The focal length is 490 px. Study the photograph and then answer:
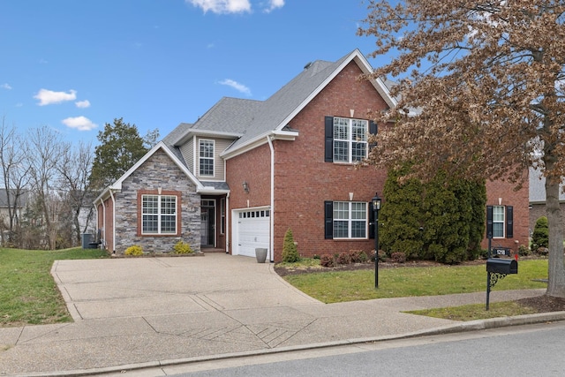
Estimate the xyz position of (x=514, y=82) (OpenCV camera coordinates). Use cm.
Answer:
(490, -224, 1030)

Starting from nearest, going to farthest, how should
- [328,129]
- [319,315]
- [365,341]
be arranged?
[365,341]
[319,315]
[328,129]

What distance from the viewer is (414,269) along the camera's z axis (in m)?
16.3

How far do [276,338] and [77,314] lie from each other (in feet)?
13.5

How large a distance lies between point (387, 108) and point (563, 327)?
44.5 ft

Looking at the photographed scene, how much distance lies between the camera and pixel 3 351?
22.4 feet

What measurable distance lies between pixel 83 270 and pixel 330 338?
11.1 m

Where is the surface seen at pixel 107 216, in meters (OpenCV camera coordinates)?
(-8.93, 1.44, 24.86)

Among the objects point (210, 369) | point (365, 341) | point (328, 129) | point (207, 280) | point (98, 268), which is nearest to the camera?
point (210, 369)

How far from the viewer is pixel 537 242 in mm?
23469

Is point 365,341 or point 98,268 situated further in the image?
point 98,268

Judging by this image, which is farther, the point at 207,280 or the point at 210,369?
the point at 207,280

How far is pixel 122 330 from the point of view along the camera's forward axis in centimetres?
812

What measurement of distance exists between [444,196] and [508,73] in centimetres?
889

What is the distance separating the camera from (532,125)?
10242 mm

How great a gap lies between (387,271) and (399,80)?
6.59 meters

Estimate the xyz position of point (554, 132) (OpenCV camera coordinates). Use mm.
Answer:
(5269, -1076, 9438)

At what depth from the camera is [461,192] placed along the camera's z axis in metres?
18.5

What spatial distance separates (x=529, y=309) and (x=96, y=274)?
473 inches

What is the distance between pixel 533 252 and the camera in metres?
23.1

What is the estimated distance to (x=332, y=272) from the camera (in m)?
15.3

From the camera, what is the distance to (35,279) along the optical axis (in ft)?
45.1

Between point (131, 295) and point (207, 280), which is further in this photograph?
point (207, 280)
